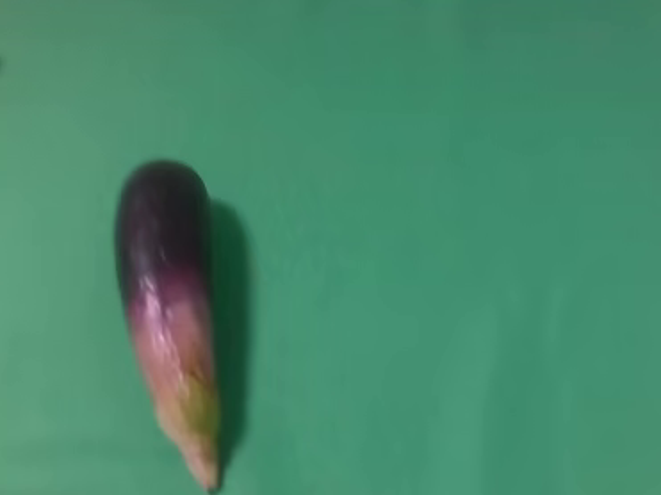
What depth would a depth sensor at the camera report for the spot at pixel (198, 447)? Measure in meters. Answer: 0.430
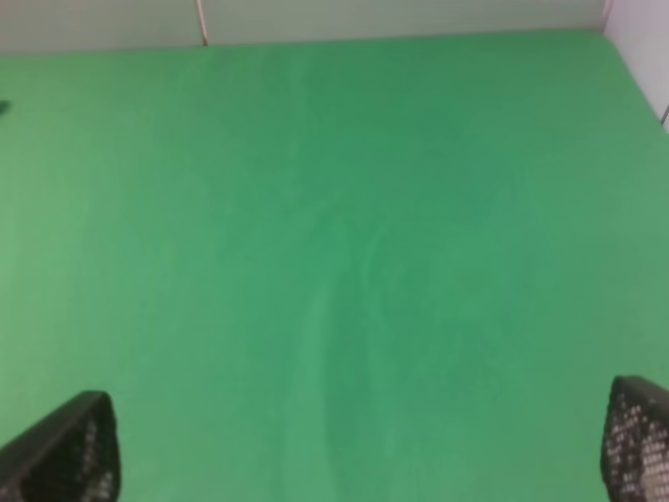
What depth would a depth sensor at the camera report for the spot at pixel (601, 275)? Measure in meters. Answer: 0.465
